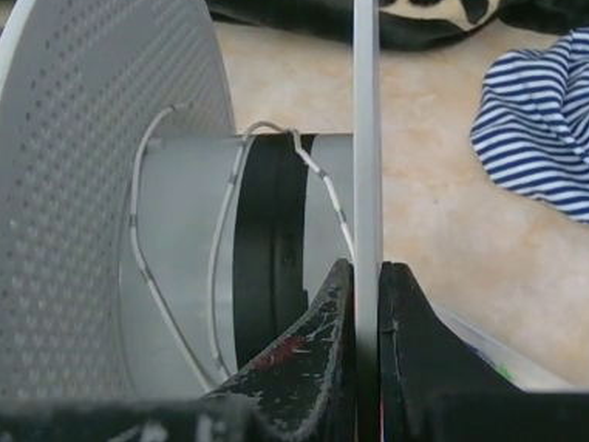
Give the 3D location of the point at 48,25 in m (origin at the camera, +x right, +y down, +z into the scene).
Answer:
(-0.047, -0.038, 0.135)

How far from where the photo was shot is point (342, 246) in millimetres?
161

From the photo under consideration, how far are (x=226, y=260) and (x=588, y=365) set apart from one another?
15.72 inches

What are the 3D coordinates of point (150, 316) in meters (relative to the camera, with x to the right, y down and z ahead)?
(-0.033, 0.022, 0.167)

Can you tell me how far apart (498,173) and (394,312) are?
44.7cm

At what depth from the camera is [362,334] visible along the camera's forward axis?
0.102 meters

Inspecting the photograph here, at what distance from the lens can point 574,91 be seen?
512 millimetres

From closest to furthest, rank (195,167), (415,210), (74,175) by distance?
(74,175) < (195,167) < (415,210)

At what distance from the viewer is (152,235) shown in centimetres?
16.9

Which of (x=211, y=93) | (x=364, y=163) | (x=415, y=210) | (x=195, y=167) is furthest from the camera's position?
(x=415, y=210)

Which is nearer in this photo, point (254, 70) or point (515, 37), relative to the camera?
point (515, 37)

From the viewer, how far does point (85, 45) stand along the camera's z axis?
0.149 metres

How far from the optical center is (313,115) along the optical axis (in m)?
0.609

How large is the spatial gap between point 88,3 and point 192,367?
8.6 centimetres

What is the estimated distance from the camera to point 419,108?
58.2 cm

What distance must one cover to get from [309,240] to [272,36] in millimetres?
520

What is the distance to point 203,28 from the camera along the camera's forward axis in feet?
0.698

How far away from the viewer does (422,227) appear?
545 mm

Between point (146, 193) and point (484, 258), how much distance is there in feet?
1.309

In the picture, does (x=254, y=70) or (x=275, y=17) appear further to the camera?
(x=254, y=70)

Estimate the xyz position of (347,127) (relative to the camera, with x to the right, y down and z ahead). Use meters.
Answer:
(0.048, -0.083, 0.593)

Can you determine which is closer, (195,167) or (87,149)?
(87,149)

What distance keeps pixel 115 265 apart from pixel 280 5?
44.8 centimetres
